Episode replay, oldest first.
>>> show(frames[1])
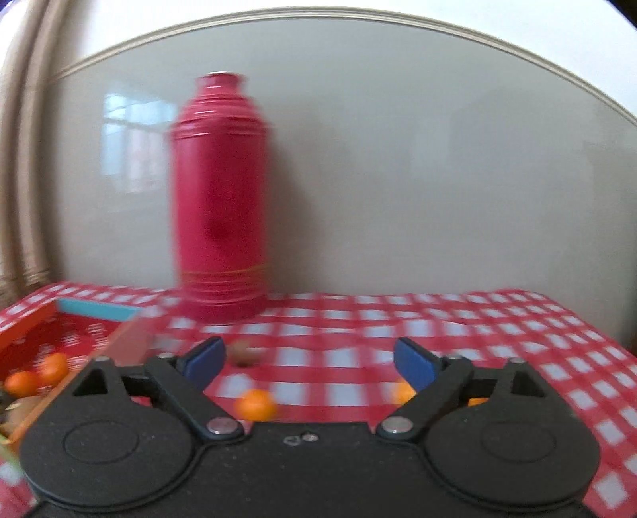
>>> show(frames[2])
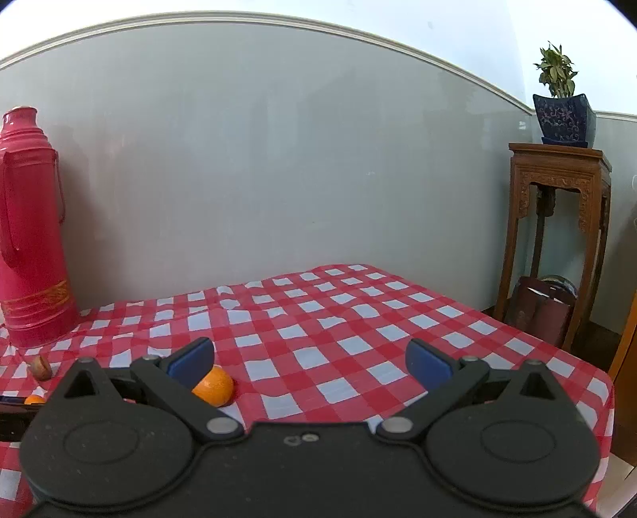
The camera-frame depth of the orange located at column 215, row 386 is 23 cm.
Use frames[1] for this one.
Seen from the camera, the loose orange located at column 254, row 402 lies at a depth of 22 cm.
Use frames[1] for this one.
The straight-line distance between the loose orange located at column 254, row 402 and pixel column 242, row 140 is 31 cm.
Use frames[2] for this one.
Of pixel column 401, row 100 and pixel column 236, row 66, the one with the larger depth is pixel column 401, row 100.
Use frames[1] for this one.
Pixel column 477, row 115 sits 45 cm from the camera.
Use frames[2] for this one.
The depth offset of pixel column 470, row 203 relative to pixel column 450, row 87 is 13 cm.
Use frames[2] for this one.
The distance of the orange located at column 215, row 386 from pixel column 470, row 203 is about 86 cm.
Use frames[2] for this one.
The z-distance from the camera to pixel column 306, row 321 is 40 cm.
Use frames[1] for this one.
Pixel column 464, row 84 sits 43 cm from the camera.
